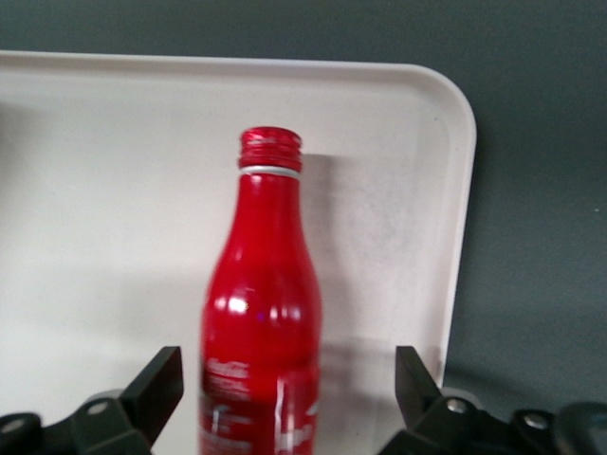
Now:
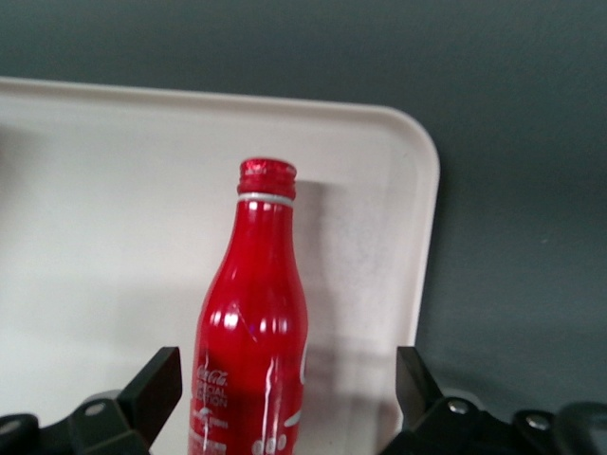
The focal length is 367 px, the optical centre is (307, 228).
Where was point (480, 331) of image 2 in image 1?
[524, 312]
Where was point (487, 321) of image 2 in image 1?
[533, 301]
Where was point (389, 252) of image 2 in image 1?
[419, 226]
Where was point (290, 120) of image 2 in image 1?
[306, 85]
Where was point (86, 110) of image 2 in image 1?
[88, 83]
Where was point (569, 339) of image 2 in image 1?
out of view
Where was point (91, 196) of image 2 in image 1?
[95, 175]
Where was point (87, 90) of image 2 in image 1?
[88, 61]
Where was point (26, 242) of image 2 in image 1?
[29, 224]
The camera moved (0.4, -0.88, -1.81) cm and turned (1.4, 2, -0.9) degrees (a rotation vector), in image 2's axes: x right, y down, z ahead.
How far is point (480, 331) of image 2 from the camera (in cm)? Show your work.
In image 1: (524, 312)
Lens distortion: small
Corrected for the turn = (524, 312) rotated by (-1.4, -2, 0.9) degrees = (507, 323)
Shift in x = 507 - 480 = 27 px
Pixels from centre = 507 - 307 = 200 px
Depth = (focal length · move right - pixels from centre · move ahead) / shift = (367 · 0.4 - 200 · (-1.81)) / 27 = (146.8 - (-362)) / 27 = 508.8 / 27 = 18.8 cm
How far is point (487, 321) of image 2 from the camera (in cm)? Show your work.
In image 1: (533, 301)
Lens distortion: small
Corrected for the turn = (533, 301) rotated by (-1.4, -2, 0.9) degrees = (516, 312)
Shift in x = 516 - 487 = 29 px
Pixels from centre = 516 - 307 = 209 px
Depth = (focal length · move right - pixels from centre · move ahead) / shift = (367 · 0.4 - 209 · (-1.81)) / 29 = (146.8 - (-378.29)) / 29 = 525.09 / 29 = 18.1 cm
